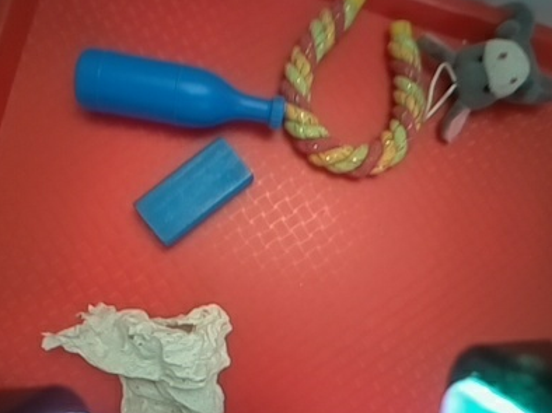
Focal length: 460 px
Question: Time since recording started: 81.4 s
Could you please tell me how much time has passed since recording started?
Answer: 81.4 seconds

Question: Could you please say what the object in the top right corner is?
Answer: A grey plush animal toy

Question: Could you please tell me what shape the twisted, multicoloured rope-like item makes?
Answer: It curves into a U shape.

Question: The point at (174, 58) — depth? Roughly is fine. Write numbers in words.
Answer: ten inches

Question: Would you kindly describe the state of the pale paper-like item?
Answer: It is crumpled and wrinkled.

